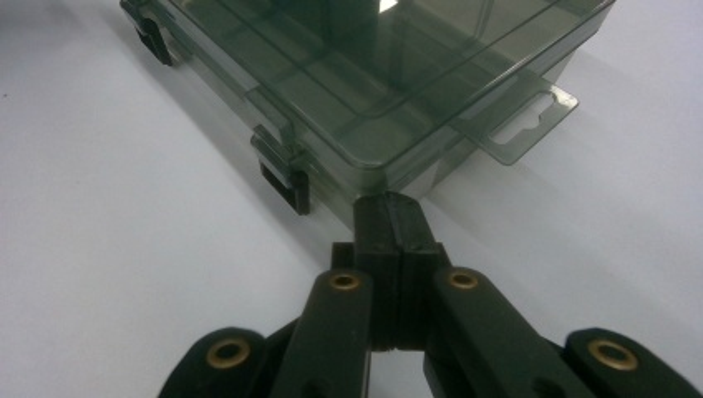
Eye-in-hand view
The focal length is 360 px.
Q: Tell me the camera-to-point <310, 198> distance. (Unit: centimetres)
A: It's about 15.0 centimetres away.
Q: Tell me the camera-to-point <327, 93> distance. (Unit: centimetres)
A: It's about 17.7 centimetres away.
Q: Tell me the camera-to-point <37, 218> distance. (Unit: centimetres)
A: It's about 15.0 centimetres away.
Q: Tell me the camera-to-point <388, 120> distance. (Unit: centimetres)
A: It's about 16.7 centimetres away.
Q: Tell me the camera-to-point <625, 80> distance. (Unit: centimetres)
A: It's about 18.1 centimetres away.
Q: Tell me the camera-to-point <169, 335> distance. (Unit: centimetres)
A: It's about 12.5 centimetres away.
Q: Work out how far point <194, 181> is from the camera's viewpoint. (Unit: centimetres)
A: About 15.7 centimetres from the camera.
